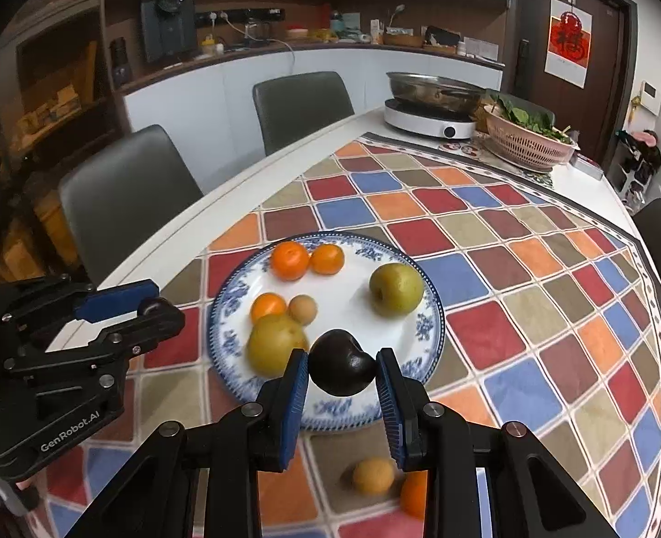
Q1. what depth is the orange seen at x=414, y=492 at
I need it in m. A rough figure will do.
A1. About 0.13 m.

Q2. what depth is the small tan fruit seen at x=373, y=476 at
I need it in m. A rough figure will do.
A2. About 0.14 m.

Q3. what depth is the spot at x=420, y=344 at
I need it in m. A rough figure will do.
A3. About 0.22 m.

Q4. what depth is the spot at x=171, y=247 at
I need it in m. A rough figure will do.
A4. About 0.35 m.

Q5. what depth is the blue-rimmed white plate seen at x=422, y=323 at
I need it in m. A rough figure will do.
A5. About 0.24 m.

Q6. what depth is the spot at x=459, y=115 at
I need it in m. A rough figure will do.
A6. About 0.55 m.

